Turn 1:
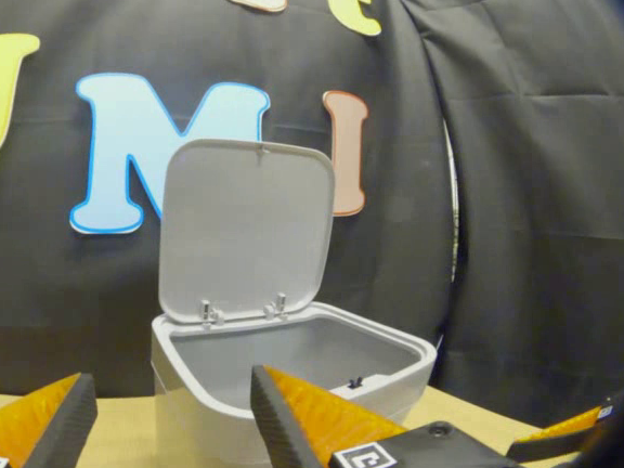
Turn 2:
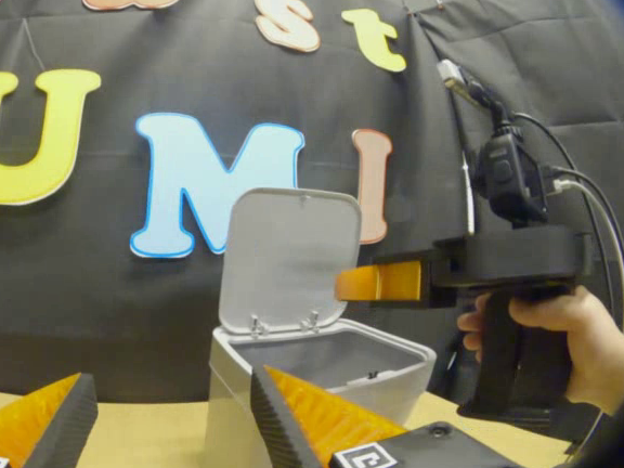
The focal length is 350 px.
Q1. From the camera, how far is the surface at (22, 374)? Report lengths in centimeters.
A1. 48.5 cm

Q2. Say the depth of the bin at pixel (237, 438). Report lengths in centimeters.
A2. 31.9 cm

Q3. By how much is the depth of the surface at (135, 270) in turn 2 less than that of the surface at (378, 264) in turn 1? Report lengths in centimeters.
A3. 35.2 cm

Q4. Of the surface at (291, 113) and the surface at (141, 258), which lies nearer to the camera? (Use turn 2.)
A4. The surface at (141, 258)

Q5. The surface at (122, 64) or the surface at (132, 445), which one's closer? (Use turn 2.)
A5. The surface at (132, 445)

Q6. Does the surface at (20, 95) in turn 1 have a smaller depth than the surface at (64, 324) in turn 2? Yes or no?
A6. Yes

